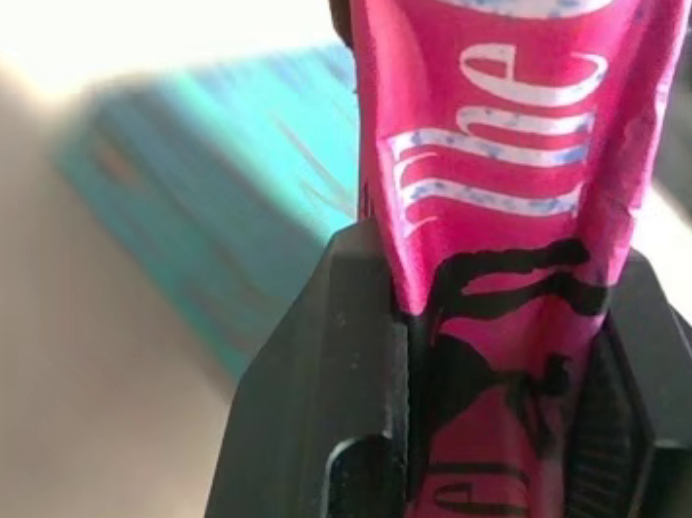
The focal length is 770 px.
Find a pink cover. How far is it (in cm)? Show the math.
Location: (515, 69)
Edges: (364, 159), (650, 167)
Size in the image = √((650 - 364)² + (167 - 159)²) = 286 px
Physical size ≈ 2.3 cm
Distance = focal length × physical size / size in the image = 770 × 2.3 / 286 = 6.2 cm
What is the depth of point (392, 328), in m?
0.067
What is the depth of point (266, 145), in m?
0.238
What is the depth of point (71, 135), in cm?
23.0
